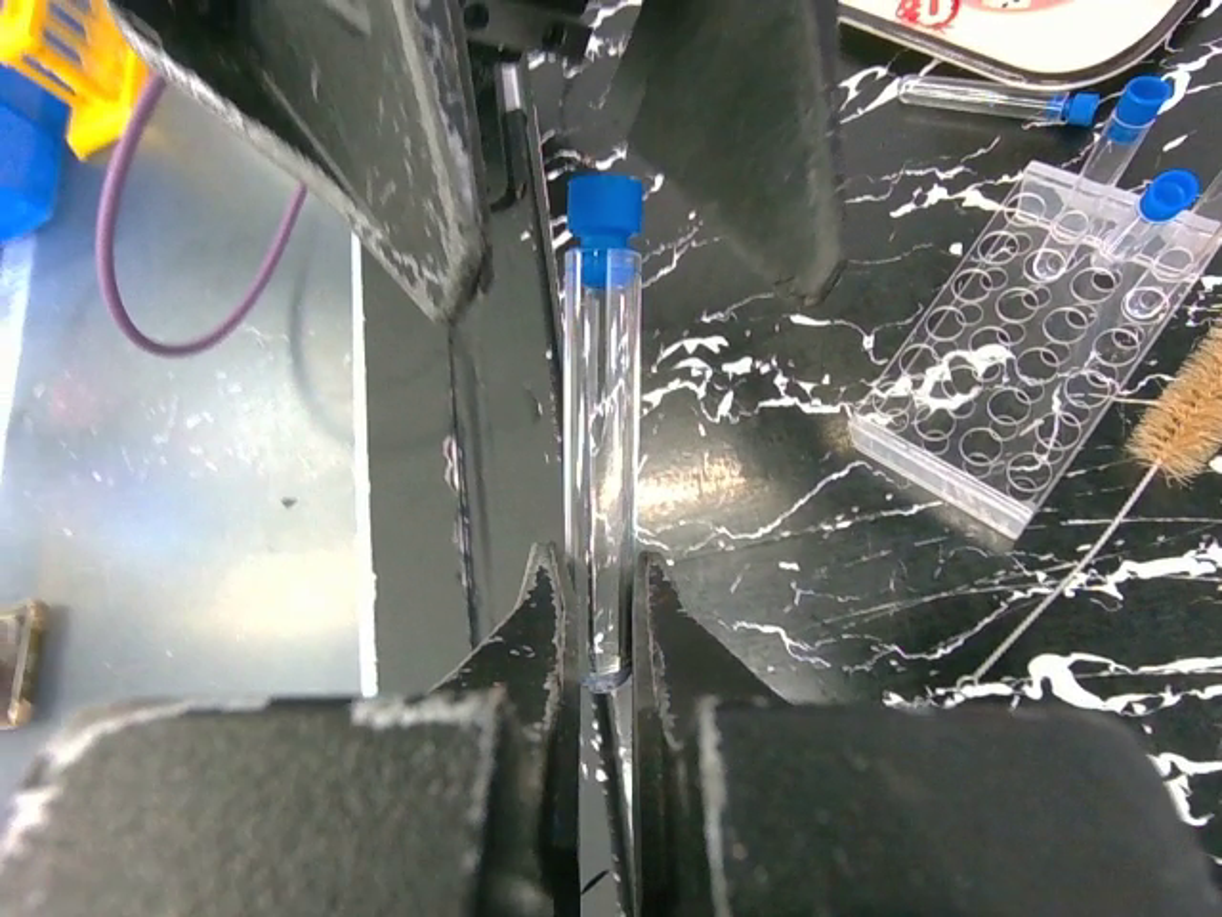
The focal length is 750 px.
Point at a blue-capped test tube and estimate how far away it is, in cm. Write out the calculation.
Pixel: (604, 201)
Endpoints: (595, 690), (604, 174)
Apparent size = √((604 − 595)² + (690 − 174)²) = 516 px
True size ≈ 8.4 cm
Depth = focal length × true size ÷ apparent size = 750 × 8.4 ÷ 516 = 12.2 cm
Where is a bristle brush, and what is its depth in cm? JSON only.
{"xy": [1177, 438], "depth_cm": 27.1}
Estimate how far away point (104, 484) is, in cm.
51.1
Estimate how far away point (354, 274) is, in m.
0.474
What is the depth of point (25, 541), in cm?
52.5
